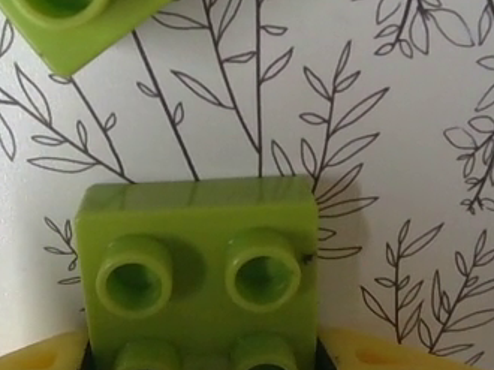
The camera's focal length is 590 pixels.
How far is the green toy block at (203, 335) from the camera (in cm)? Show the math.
Actual size ≈ 3.1 cm
Endpoints: (90, 335), (316, 335)
Size in pixels = 316 - 90 = 226 px
Distance = focal length * actual size / size in pixels = 590 * 3.1 / 226 = 8.1 cm
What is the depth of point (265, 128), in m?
0.081
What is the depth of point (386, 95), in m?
0.080
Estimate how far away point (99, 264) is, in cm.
7.8
